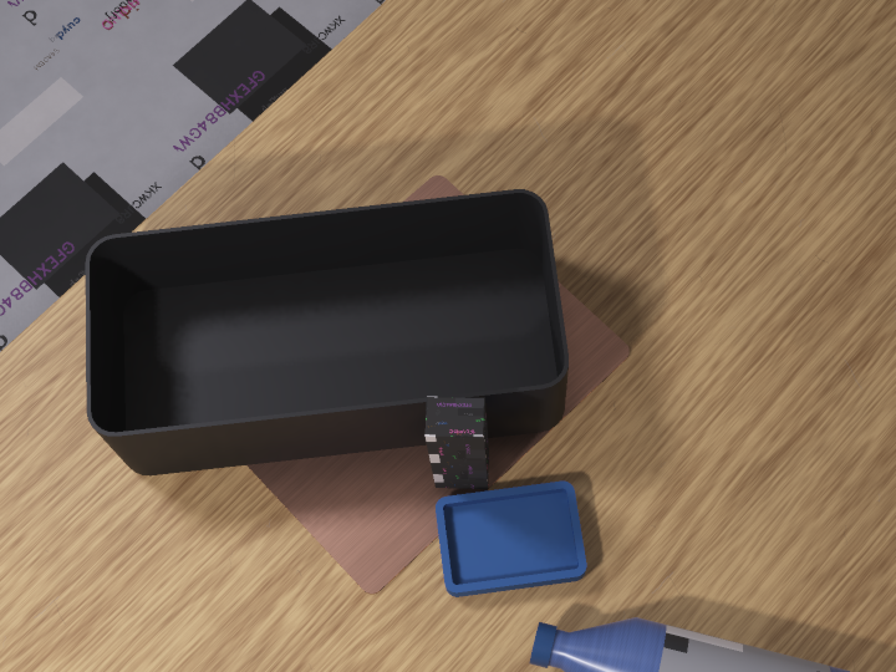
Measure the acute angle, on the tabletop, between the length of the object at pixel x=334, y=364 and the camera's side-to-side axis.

6°

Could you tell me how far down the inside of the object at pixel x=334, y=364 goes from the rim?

9.7 cm

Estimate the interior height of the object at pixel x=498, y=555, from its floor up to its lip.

1.1 cm

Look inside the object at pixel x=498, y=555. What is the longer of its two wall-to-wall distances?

9.3 cm

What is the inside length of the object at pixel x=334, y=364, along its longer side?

33.7 cm

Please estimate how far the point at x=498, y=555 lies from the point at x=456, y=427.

14.1 cm

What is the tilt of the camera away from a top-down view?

22°

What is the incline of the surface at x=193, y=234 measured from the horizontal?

88°

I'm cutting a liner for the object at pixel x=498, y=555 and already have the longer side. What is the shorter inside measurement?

6.1 cm

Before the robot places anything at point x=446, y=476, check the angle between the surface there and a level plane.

90°

